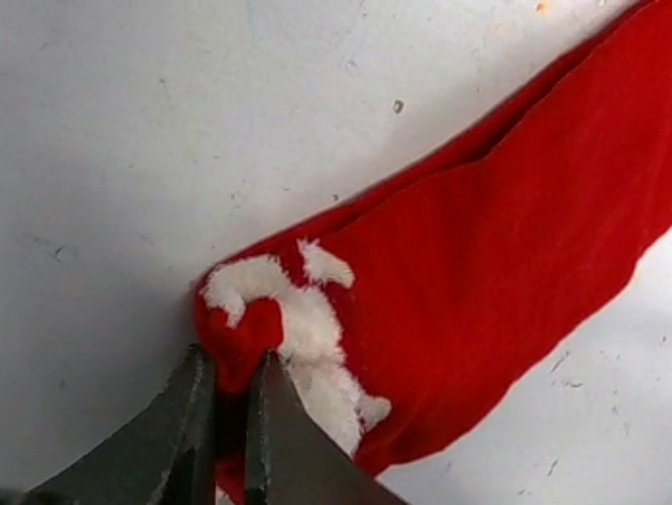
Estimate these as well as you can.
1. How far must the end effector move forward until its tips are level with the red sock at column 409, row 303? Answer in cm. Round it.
Roughly 2 cm.
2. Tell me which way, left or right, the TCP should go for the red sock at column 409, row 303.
Right.
